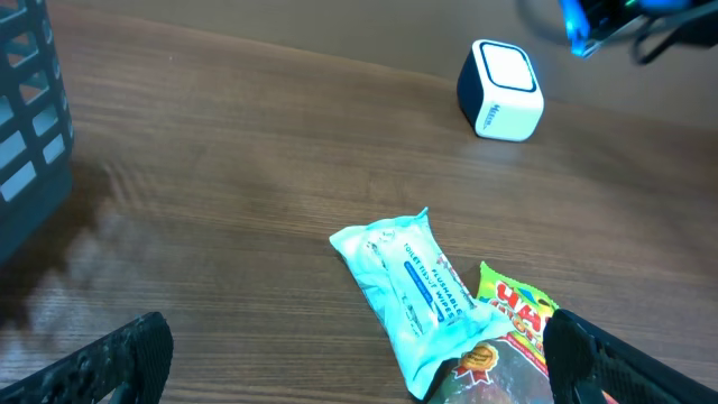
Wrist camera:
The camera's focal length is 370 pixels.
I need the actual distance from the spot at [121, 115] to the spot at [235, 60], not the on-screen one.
about 7.3 inches

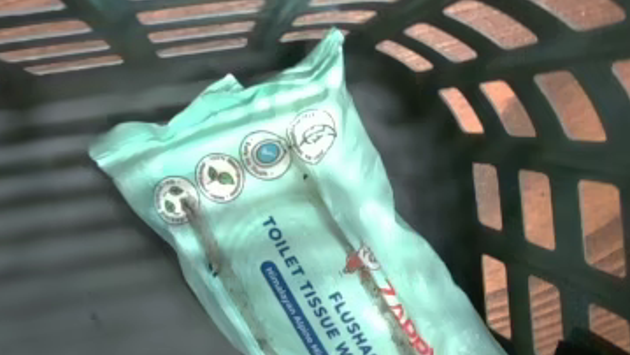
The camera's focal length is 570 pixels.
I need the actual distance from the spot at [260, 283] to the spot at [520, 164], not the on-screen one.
about 3.5 inches

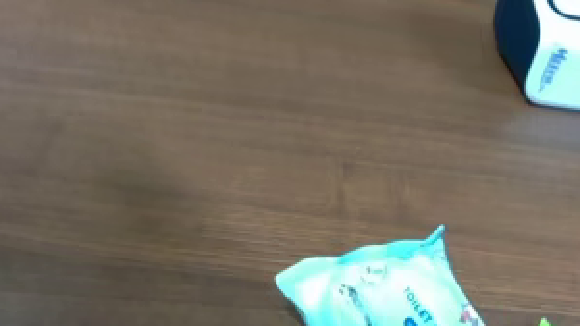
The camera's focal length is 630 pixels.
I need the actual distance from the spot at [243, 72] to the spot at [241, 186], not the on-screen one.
about 4.7 inches

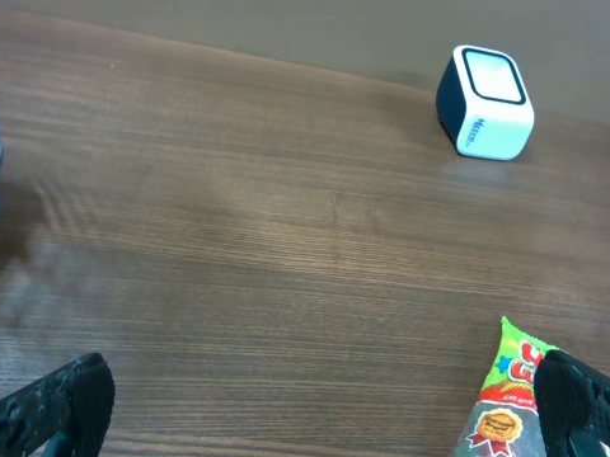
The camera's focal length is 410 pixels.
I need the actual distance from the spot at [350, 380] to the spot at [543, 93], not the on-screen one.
about 22.5 inches

